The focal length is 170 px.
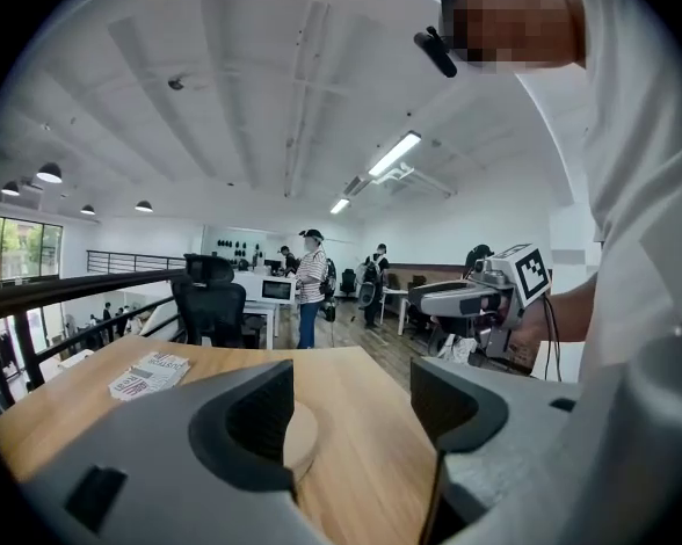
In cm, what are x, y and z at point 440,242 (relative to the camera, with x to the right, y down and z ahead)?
(190.8, -58.3, 307.1)

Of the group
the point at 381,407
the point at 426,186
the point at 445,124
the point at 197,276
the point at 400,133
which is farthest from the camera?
the point at 426,186

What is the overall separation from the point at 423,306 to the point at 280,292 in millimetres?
1538

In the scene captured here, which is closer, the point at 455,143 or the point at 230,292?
the point at 230,292

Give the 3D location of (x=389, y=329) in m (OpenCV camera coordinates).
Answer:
(0.962, 1.159, 3.337)

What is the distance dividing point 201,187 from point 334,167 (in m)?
4.394

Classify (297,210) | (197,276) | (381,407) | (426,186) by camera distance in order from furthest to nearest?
(297,210) → (426,186) → (197,276) → (381,407)

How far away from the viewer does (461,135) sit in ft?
5.809

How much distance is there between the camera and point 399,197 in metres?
4.198

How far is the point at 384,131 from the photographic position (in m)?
2.309

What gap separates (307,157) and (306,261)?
273.9 cm

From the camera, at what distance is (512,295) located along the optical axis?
15.8 cm

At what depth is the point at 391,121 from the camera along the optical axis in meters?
2.068

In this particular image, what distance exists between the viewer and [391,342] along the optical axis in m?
2.721

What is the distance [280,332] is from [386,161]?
3.155 metres

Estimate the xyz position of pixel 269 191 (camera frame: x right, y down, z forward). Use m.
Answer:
(-2.295, -2.578, 5.168)

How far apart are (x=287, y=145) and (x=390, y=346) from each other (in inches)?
157.86

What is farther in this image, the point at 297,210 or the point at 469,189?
the point at 297,210

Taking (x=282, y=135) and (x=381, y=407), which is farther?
(x=282, y=135)

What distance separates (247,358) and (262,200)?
5.652m

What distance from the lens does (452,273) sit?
2762mm

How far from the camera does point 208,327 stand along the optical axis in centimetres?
95.3

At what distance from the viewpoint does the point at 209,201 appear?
4647mm
